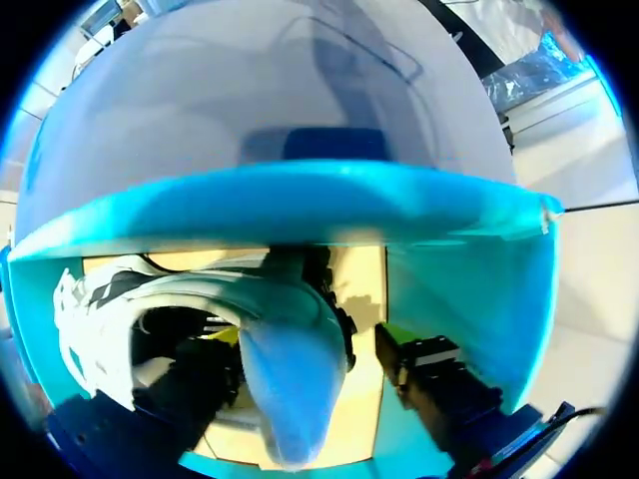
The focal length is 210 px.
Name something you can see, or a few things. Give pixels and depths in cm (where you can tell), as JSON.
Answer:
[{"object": "box", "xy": [299, 199]}, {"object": "shoe", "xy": [180, 290], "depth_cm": 7.0}]

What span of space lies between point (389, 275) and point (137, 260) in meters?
0.222

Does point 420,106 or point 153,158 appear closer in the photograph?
point 153,158

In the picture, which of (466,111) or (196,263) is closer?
(196,263)

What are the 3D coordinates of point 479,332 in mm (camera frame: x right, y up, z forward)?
(65, -36, 61)

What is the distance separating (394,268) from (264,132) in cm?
15.8

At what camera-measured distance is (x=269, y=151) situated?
164 mm

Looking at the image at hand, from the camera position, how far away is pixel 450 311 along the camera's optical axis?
0.274ft

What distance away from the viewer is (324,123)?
0.551ft

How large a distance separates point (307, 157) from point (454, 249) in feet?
0.440

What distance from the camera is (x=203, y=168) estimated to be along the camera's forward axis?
159 millimetres

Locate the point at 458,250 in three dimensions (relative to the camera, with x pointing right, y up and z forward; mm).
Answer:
(62, -3, 79)

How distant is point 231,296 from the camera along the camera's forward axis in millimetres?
68

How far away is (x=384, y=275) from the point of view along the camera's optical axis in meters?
0.166

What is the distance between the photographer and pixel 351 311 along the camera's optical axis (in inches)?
6.43

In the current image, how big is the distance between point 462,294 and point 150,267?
0.742 feet

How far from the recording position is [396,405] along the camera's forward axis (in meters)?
0.133

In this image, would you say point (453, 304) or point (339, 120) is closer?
point (453, 304)
